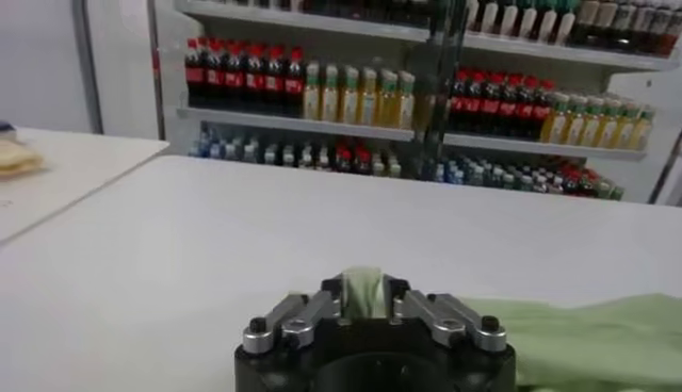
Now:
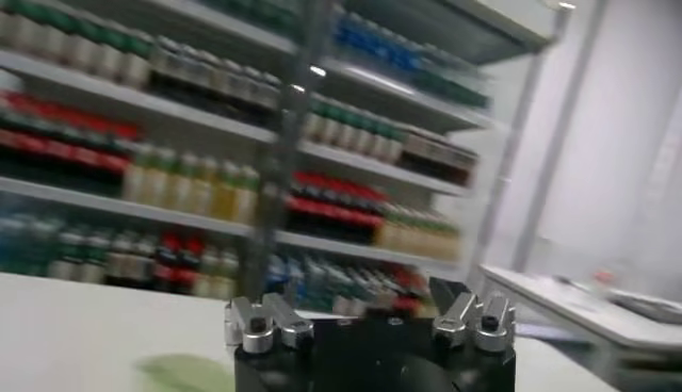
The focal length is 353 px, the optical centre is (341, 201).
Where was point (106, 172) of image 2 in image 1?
[285, 95]
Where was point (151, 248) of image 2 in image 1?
[328, 159]
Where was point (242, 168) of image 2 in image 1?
[399, 74]
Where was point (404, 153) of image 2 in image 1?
[579, 28]
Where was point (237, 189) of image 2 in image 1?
[400, 96]
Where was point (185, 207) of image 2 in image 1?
[354, 119]
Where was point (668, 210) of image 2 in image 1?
out of view
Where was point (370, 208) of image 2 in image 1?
[534, 98]
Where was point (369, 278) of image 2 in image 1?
[533, 174]
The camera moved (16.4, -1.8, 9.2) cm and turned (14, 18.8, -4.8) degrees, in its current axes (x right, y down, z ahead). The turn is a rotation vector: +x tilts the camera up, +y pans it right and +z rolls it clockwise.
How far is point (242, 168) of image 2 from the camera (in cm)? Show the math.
Match in image 1: (399, 74)
Lens distortion: small
Without the rotation = (399, 74) rotated by (-14, -18.8, 4.8) degrees = (288, 166)
Parallax in x = 288 - 242 = 46 px
Pixels from centre = 288 - 341 = -53 px
Depth = (focal length * move right - pixels from centre * move ahead) / parallax = (353 * 16.4 - (-53) * 9.2) / 46 = (5789.2 - (-487.6)) / 46 = 6276.8 / 46 = 136.5 cm
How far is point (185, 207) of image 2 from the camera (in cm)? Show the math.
Match in image 1: (354, 119)
Lens distortion: small
Without the rotation = (354, 119) rotated by (-14, -18.8, 4.8) degrees = (239, 202)
Parallax in x = 239 - 185 = 54 px
Pixels from centre = 239 - 341 = -102 px
Depth = (focal length * move right - pixels from centre * move ahead) / parallax = (353 * 16.4 - (-102) * 9.2) / 54 = (5789.2 - (-938.4)) / 54 = 6727.6 / 54 = 124.6 cm
